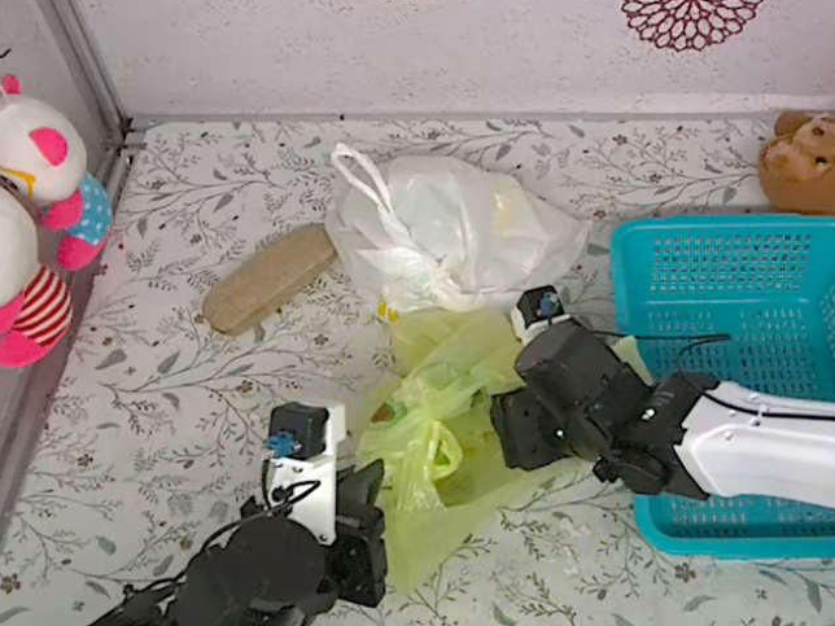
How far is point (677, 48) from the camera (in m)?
1.215
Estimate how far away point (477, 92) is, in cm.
126.3
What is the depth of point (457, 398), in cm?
77.2
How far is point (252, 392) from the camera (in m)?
0.997
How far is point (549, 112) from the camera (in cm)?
127.6
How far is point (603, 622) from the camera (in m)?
0.852
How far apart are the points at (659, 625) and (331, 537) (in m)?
0.352
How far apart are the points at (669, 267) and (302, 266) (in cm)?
41.8
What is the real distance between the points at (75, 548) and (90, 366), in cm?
20.1
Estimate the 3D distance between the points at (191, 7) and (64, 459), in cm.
52.9
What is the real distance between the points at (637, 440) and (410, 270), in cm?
37.8
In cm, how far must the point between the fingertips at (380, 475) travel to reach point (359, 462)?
3.0
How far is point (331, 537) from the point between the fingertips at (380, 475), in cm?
10.5
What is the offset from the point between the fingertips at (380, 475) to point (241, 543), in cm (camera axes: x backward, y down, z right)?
20.6, -1.7, -4.7
